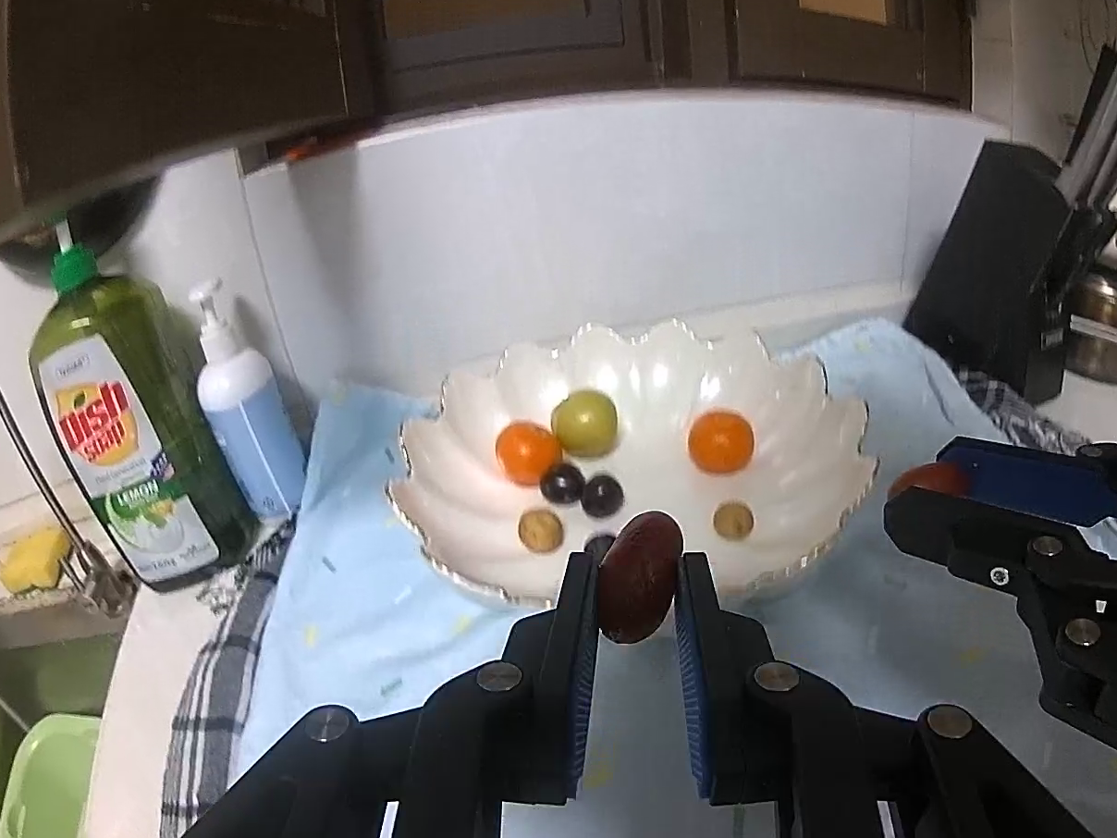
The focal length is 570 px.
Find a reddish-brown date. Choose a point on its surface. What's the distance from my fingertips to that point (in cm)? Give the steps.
Where the fingertips would meet: at (635, 572), depth ≈ 13.1 cm
Reddish-brown date: at (639, 578), depth ≈ 11.6 cm
Forward = object depth − fingertip depth = 11.6 − 13.1 = -1.5 cm
Right of the fingertips ≈ 0.1 cm
Down from the fingertips ≈ -0.2 cm
Distance = √(forward² + right² + down²) = √((-1.5)² + 0.1² + (-0.2)²) = 1.5 cm
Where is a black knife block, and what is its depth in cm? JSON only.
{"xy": [1013, 287], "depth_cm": 39.4}
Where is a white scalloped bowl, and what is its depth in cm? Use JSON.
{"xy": [791, 388], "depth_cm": 38.1}
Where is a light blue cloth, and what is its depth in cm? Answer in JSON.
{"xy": [385, 610], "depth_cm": 29.6}
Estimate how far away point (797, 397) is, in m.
0.38
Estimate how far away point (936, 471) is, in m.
0.14
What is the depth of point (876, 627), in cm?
26.8
